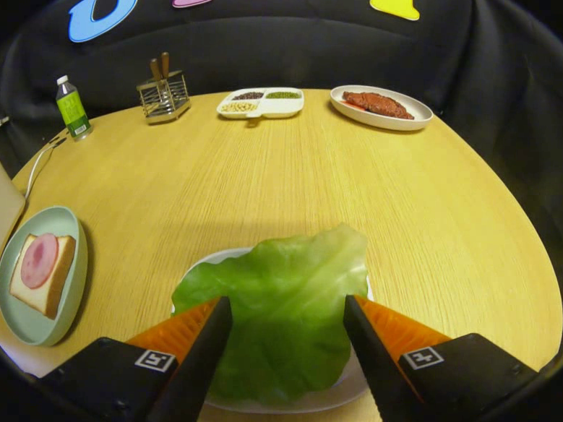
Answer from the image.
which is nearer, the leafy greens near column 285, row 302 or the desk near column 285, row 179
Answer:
the leafy greens
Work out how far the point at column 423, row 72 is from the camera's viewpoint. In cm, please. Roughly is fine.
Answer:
53 centimetres
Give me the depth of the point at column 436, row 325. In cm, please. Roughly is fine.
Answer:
13 centimetres
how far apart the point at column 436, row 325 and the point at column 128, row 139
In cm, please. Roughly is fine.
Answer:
58 centimetres
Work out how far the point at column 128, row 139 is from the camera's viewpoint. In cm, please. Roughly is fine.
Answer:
40 centimetres
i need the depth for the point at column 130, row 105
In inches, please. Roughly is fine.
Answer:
23 inches
